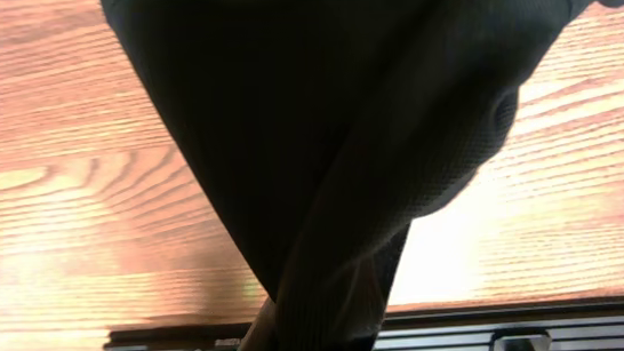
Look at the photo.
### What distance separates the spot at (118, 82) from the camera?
229 millimetres, roughly.

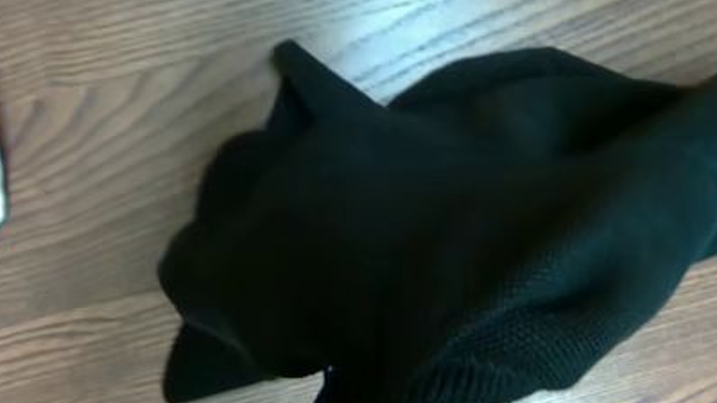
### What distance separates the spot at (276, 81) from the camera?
336 millimetres, roughly.

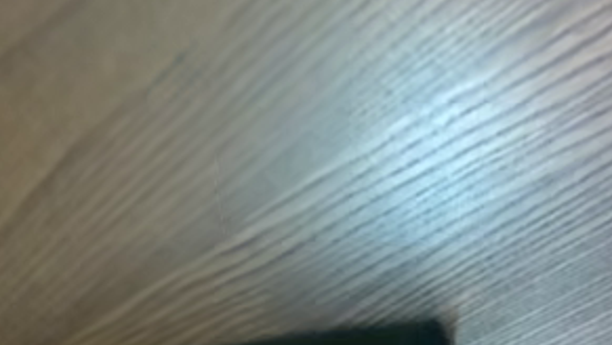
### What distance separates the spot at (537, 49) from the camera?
381 millimetres, roughly.

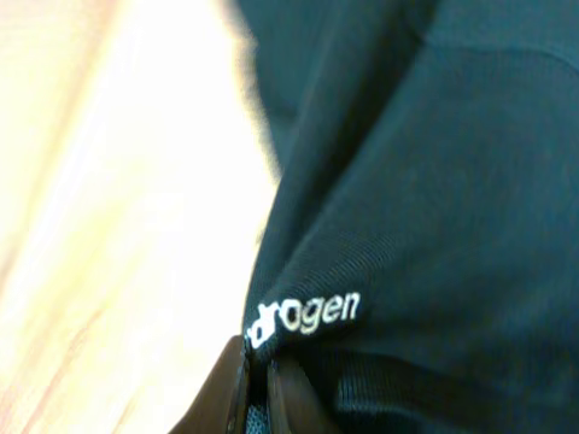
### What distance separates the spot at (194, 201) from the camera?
322 millimetres, roughly.

